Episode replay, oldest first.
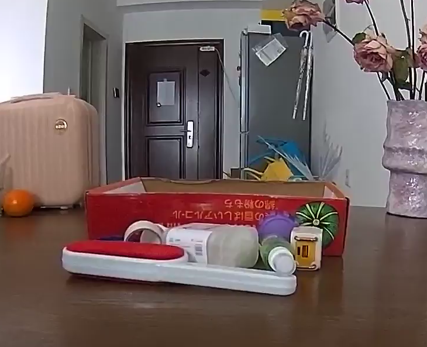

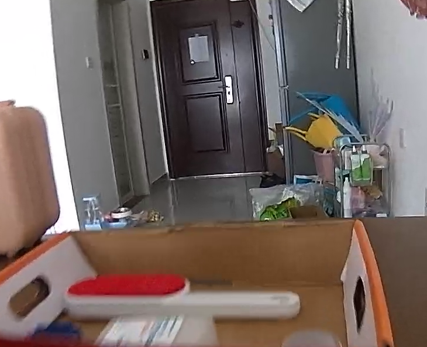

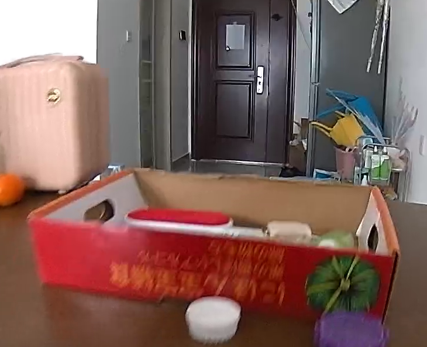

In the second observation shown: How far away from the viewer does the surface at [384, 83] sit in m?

2.14 m

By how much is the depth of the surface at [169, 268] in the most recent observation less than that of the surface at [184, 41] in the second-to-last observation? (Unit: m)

4.48 m

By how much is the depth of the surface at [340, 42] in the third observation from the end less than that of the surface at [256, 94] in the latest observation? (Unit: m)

2.54 m

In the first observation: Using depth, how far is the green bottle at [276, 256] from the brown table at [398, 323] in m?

0.13 m

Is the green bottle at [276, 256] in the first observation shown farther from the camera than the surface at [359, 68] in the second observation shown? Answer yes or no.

no

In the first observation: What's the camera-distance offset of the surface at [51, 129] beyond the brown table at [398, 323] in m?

0.57 m

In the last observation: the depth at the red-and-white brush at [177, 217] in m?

0.51 m

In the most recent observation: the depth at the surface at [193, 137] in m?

5.21 m

